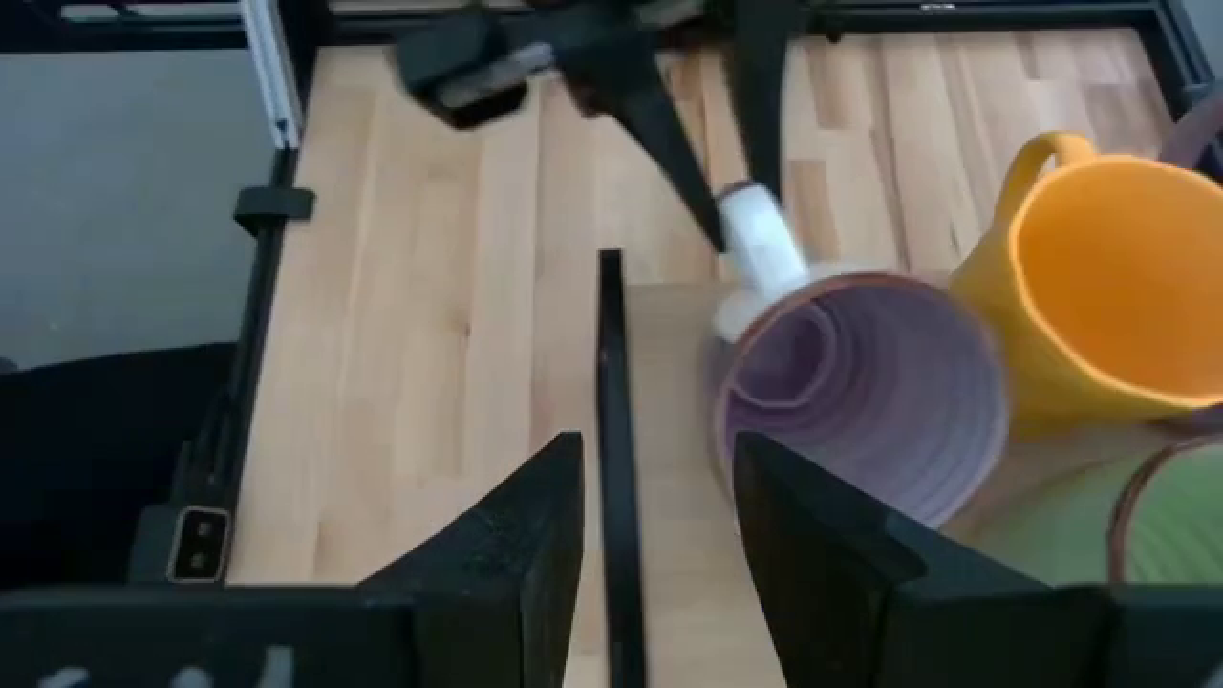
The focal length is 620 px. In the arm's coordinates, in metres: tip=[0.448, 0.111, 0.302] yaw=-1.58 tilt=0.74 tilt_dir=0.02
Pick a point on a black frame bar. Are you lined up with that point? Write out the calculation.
Black frame bar: at (612, 411)
Spot straight below the gripper: (644, 527)
Error right in the picture ~ -0.012 m
Error up in the picture ~ 0.045 m
Picture right, in the arm's axes = (cos(yaw), sin(yaw)) = (cos(-1.58), sin(-1.58)) = (-0.009, -1.000)
Picture up, in the arm's axes = (-sin(yaw), cos(yaw)) = (1.000, -0.009)
Move = error right * picture right + error up * picture up = -0.012 * (-0.009, -1.000) + 0.045 * (1.000, -0.009) = (0.045, 0.012) m
Goal = tip + move = (0.448, 0.111) + (0.045, 0.012) = (0.493, 0.123) m
Distance to move = sqrt(0.045**2 + 0.012**2) = 0.047 m
Lined up (within 0.02 m)? 0.047 >= 0.02, so no
